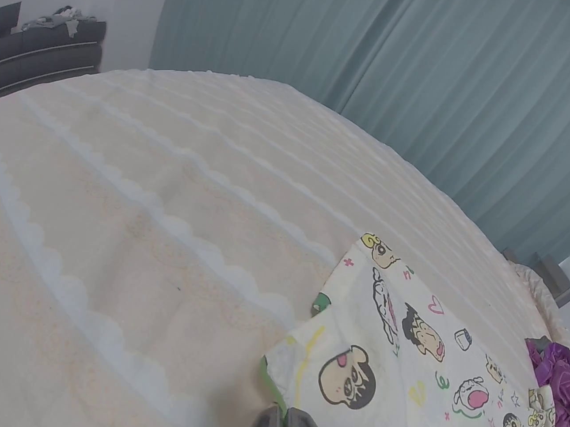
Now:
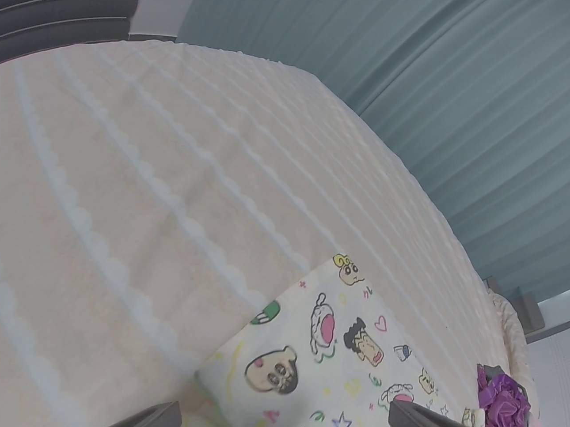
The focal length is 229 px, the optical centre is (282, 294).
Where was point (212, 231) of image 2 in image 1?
[201, 226]
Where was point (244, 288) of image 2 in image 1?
[255, 291]
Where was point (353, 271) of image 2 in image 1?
[387, 249]
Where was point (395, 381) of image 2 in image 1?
[463, 376]
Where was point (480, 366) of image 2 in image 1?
[528, 340]
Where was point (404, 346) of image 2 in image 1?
[465, 331]
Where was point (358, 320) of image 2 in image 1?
[407, 306]
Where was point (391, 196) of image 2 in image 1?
[394, 179]
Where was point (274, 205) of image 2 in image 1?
[274, 193]
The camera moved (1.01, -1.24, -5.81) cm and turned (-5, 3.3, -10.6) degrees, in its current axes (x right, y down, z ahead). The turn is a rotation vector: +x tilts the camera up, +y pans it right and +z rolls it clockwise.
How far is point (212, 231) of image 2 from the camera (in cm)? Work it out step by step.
In image 1: (201, 226)
Lens distortion: small
Without the rotation = (201, 226) rotated by (5, -3.3, 10.6) degrees = (200, 186)
Parallax in y = 186 - 231 = -45 px
Pixels from centre = 186 - 294 = -108 px
Depth = (focal length × move down - pixels from centre × move ahead) / parallax = (229 × (-1.24) - (-108) × (-5.81)) / (-45) = (-283.96 - 627.48) / (-45) = -911.44 / (-45) = 20.3 cm
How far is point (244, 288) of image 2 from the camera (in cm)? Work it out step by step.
In image 1: (255, 291)
Lens distortion: small
Without the rotation = (255, 291) rotated by (5, -3.3, 10.6) degrees = (244, 265)
Parallax in y = 265 - 288 = -23 px
Pixels from centre = 265 - 294 = -29 px
Depth = (focal length × move down - pixels from centre × move ahead) / parallax = (229 × (-1.24) - (-29) × (-5.81)) / (-23) = (-283.96 - 168.49) / (-23) = -452.45 / (-23) = 19.7 cm
